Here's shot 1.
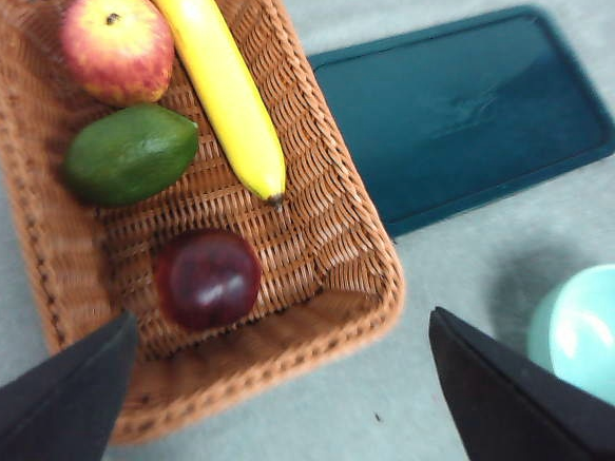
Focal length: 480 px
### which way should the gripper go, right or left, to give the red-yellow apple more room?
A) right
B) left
A

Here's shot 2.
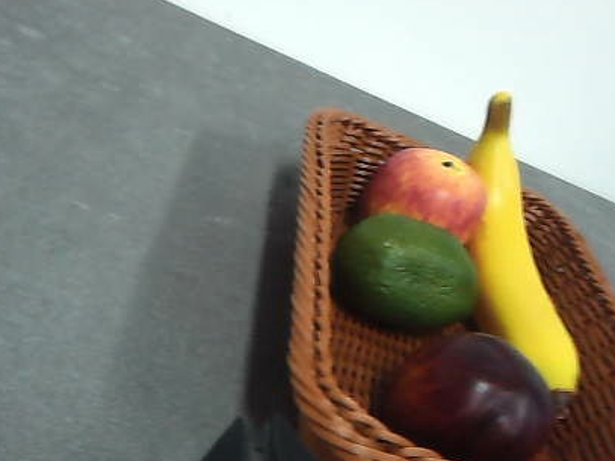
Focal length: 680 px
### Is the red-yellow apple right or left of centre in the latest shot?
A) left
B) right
B

